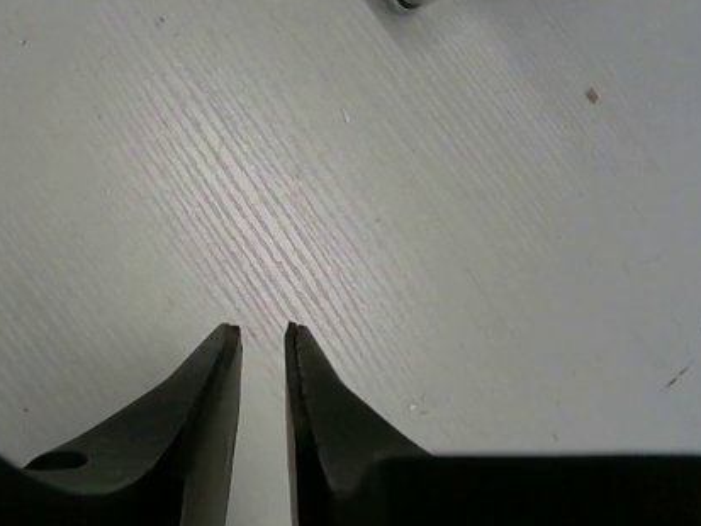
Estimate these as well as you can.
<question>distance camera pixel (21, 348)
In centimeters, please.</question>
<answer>It's roughly 23 centimeters from the lens.</answer>
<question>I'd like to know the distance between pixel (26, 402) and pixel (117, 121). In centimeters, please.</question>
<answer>That's roughly 11 centimeters.</answer>
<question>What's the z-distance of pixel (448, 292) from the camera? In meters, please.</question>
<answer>Maybe 0.28 meters.</answer>
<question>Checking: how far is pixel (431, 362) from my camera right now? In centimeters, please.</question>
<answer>Close to 27 centimeters.</answer>
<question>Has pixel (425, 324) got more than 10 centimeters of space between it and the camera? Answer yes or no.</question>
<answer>Yes.</answer>
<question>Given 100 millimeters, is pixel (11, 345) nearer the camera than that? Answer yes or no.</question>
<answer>No.</answer>
